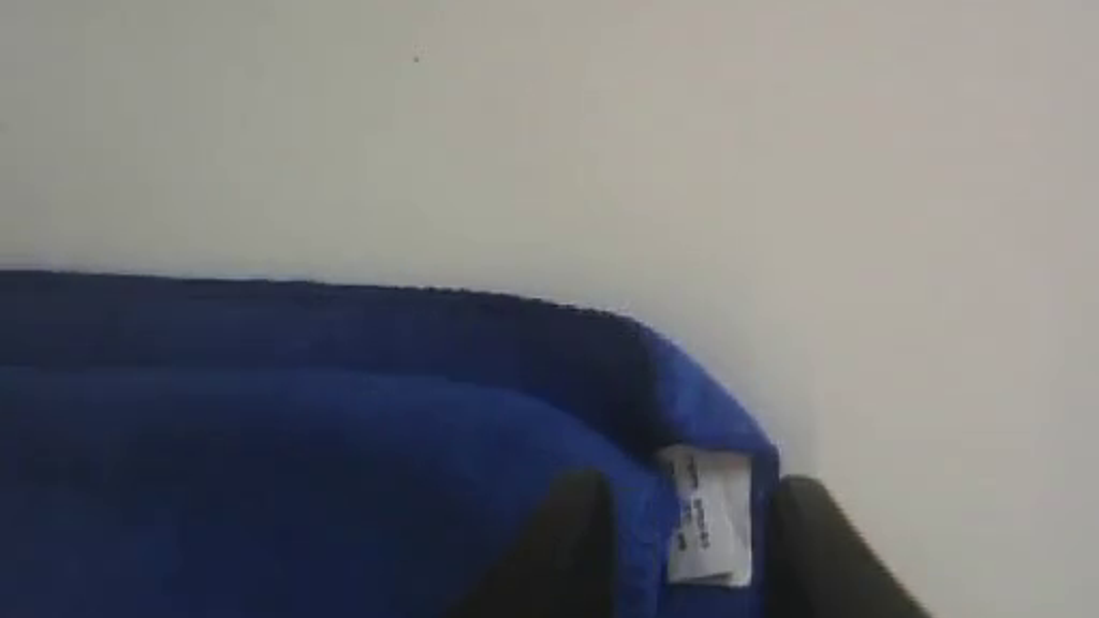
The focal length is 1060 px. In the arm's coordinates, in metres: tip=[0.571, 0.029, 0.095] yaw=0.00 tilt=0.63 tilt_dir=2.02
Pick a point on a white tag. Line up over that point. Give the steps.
White tag: at (713, 539)
Where the gripper would land: (815, 533)
Error right in the image ~ -0.019 m
Error up in the image ~ -0.002 m
Image right, in the arm's axes = (cos(yaw), sin(yaw)) = (cos(0.00), sin(0.00)) = (1.000, 0.000)
Image up, in the arm's axes = (-sin(yaw), cos(yaw)) = (0.000, 1.000)
Move = error right * image right + error up * image up = -0.019 * (1.000, 0.000) + (-0.002) * (0.000, 1.000) = (-0.019, -0.002) m
Target = tip + move = (0.571, 0.029) + (-0.019, -0.002) = (0.552, 0.027) m
Distance to move = sqrt((-0.019)**2 + (-0.002)**2) = 0.019 m
Already lined up (within 0.02 m)? 0.019 < 0.02, so yes
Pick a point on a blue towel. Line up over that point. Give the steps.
Blue towel: at (260, 479)
Where the gripper would land: (815, 533)
Error right in the image ~ -0.121 m
Error up in the image ~ 0.009 m
Image right, in the arm's axes = (cos(yaw), sin(yaw)) = (cos(0.00), sin(0.00)) = (1.000, 0.000)
Image up, in the arm's axes = (-sin(yaw), cos(yaw)) = (0.000, 1.000)
Move = error right * image right + error up * image up = -0.121 * (1.000, 0.000) + 0.009 * (0.000, 1.000) = (-0.121, 0.009) m
Target = tip + move = (0.571, 0.029) + (-0.121, 0.009) = (0.450, 0.038) m
Distance to move = sqrt((-0.121)**2 + 0.009**2) = 0.121 m
Already lined up (within 0.02 m)? 0.121 >= 0.02, so no
